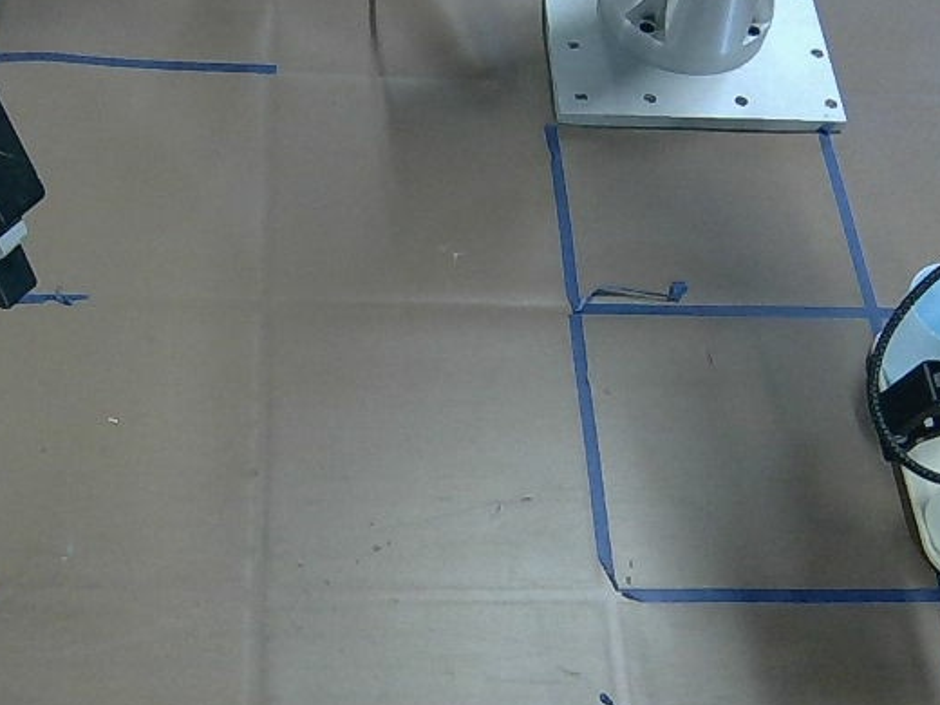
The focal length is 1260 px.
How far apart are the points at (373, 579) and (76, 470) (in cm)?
22.5
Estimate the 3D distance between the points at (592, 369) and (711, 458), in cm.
11.0
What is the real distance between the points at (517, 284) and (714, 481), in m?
0.216
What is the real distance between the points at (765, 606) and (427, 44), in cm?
55.9
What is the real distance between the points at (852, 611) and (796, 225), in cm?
33.8
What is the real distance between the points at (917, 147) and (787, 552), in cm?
42.3
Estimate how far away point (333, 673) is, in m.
0.829
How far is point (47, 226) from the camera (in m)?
0.997
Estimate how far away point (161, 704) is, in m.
0.812
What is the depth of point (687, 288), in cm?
99.4
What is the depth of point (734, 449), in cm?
93.1
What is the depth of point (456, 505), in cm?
89.7
